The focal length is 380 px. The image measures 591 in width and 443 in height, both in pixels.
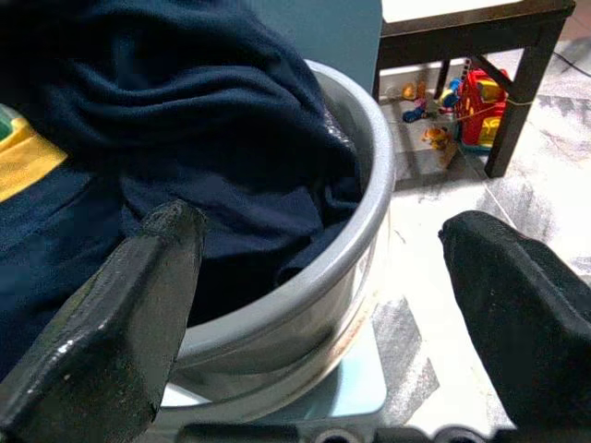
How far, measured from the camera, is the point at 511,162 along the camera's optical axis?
1.044 m

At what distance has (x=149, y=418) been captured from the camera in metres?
0.072

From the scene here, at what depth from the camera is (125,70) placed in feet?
0.643

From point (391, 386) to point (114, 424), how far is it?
0.742m

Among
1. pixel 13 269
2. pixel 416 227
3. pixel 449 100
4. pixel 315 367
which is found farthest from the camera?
pixel 449 100

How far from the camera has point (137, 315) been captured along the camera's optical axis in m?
0.062

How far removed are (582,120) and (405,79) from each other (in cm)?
54.5

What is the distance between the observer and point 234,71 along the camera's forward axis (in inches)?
8.20

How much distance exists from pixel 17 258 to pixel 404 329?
740mm

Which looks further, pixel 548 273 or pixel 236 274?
pixel 236 274

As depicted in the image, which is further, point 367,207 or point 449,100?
point 449,100

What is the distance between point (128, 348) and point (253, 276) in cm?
15.7

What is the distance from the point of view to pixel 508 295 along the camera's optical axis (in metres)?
0.073

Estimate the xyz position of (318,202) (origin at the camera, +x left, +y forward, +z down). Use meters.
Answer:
(-0.014, 0.245, -0.010)

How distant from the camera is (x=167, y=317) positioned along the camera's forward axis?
0.076 m

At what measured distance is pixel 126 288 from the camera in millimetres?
63

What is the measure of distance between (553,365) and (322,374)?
28.4cm

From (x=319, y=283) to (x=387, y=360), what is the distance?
24.42 inches

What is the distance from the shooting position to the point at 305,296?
0.197m

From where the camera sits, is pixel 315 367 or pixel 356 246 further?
pixel 315 367

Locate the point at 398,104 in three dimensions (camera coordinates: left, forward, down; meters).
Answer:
(-0.355, 1.291, -0.397)

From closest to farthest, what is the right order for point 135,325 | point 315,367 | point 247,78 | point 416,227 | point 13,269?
point 135,325
point 13,269
point 247,78
point 315,367
point 416,227

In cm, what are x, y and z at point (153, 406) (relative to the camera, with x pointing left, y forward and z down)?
(2.8, 7.3, 3.7)
